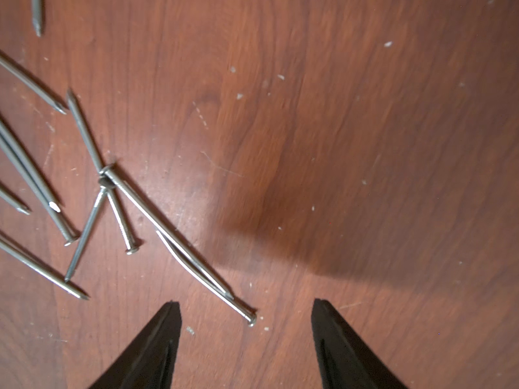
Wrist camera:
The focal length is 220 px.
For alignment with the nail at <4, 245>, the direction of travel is left.
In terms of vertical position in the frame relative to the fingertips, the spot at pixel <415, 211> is further up.
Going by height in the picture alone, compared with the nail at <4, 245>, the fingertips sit lower.
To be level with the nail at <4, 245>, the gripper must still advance 1.3 inches.
